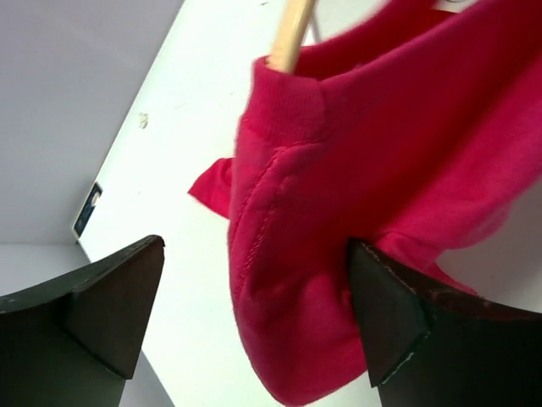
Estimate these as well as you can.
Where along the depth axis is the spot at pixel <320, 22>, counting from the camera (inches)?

roughly 15.2 in

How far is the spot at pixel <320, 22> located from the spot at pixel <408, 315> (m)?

roughly 0.389 m

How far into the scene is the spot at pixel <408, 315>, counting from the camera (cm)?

roughly 8.3 cm

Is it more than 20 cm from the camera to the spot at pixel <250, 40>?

yep

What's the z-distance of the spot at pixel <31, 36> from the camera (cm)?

roughly 43.8 cm

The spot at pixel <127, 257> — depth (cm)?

roughly 11.5 cm

